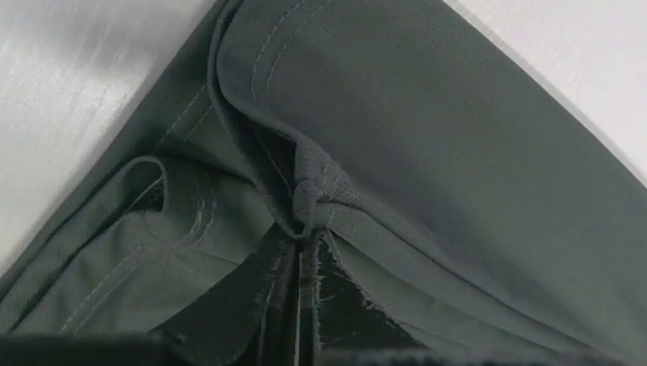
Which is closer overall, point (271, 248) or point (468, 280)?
point (271, 248)

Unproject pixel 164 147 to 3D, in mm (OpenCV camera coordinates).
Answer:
(-50, -11, 175)

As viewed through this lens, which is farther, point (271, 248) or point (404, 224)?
point (404, 224)

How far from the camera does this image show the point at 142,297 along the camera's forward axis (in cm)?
20.0

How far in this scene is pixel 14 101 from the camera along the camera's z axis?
0.506ft

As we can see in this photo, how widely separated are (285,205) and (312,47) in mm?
51

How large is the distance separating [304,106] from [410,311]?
0.395ft

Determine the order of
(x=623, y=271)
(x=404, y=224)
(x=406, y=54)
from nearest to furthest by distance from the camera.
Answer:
(x=406, y=54) → (x=404, y=224) → (x=623, y=271)

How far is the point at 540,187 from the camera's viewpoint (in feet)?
0.795

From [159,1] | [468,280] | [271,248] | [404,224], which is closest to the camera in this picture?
[271,248]

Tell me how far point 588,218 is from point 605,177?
0.022 meters

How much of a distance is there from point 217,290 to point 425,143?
0.416 ft

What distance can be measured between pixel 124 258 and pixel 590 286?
0.766 feet

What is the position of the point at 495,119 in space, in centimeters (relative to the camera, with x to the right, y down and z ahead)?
(6.7, -2.5, 21.3)

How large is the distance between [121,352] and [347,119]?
0.520ft

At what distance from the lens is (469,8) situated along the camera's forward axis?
7.30 inches

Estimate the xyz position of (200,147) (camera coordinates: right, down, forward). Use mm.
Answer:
(-40, -12, 179)

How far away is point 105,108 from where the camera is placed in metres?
0.164

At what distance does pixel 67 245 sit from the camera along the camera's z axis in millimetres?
182

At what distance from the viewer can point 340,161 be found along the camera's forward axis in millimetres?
195

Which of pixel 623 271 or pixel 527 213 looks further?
pixel 623 271

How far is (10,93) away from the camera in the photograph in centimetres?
15.3

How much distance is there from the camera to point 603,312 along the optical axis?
1.008 feet
